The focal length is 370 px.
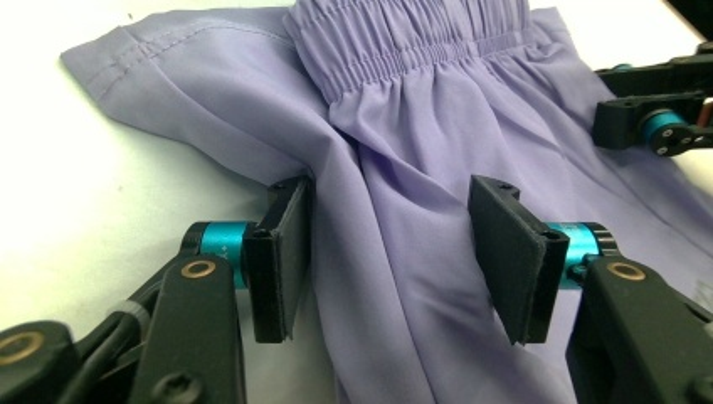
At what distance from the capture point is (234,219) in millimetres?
104

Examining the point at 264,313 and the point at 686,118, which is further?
the point at 686,118

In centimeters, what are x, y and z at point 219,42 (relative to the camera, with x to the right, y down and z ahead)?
(-3.9, -4.5, 10.3)

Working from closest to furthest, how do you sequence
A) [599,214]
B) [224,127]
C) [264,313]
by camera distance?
1. [264,313]
2. [224,127]
3. [599,214]

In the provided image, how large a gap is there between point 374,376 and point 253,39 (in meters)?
0.096

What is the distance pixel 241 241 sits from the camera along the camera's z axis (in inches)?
2.86

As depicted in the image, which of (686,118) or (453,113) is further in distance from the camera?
(686,118)

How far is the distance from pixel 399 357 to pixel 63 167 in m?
0.096

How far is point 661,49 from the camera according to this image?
328mm

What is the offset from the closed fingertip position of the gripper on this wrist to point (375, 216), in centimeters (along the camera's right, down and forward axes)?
(-0.5, -0.4, -2.3)

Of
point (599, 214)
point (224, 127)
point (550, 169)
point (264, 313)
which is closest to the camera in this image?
point (264, 313)

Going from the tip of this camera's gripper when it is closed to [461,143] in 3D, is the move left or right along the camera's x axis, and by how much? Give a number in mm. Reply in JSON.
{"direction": "right", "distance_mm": 20}

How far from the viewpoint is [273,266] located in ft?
0.230

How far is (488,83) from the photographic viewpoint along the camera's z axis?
13.4cm

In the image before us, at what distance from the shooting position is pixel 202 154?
110mm

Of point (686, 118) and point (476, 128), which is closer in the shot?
point (476, 128)

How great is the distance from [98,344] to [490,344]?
7.7cm

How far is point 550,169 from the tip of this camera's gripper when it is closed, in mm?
65

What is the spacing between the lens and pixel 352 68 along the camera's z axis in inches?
4.40

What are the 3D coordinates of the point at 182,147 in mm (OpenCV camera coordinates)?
(-52, -16, 109)

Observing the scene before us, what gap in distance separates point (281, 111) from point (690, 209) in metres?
0.205

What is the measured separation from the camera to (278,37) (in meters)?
0.112

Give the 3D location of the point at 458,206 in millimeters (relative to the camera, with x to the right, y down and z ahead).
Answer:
(27, 1, 96)

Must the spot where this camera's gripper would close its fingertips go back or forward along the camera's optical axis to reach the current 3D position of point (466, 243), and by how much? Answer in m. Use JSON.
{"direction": "back", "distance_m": 0.021}

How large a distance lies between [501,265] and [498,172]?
0.035m

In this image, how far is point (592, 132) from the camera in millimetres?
176

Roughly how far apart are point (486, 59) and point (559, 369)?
11.9 cm
